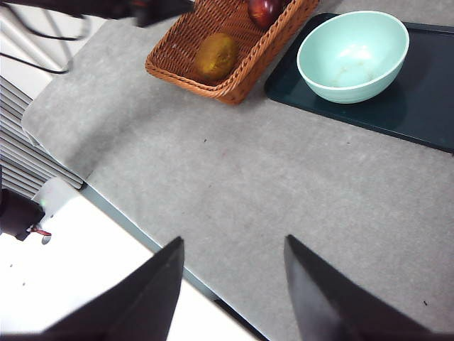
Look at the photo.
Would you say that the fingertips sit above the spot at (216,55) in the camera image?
no
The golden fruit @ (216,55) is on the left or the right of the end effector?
left
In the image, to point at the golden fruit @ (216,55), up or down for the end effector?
up
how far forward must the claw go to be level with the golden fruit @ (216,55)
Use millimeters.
385 millimeters
